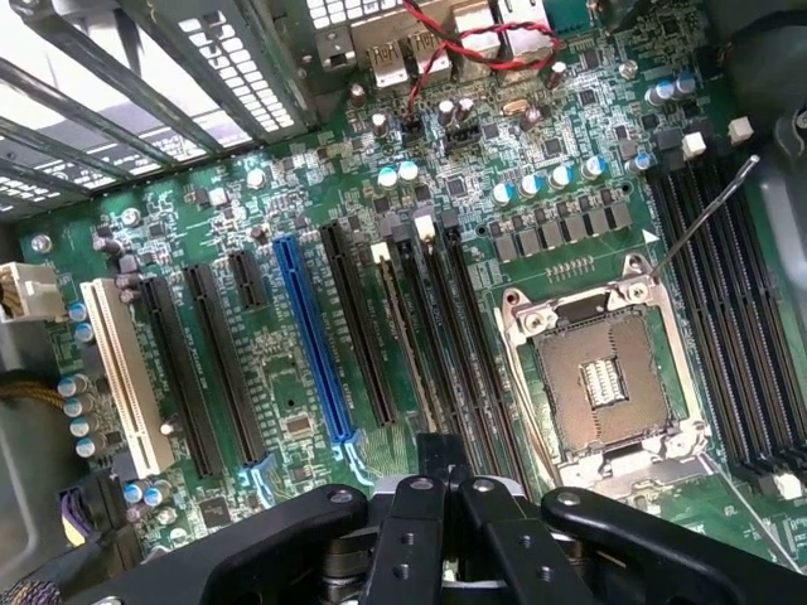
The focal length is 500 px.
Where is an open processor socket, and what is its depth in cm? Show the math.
Location: (605, 378)
Edge pixels: (578, 292), (634, 487)
Size in pixels = sqrt((634 - 578)^2 + (487 - 292)^2) = 203 px
Actual size ≈ 8.7 cm
Depth = focal length * actual size / size in pixels = 500 * 8.7 / 203 = 21.4 cm
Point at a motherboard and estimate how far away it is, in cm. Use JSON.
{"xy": [314, 378], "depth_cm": 21.0}
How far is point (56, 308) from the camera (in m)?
0.214
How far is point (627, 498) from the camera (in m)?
0.221
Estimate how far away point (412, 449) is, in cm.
22.1
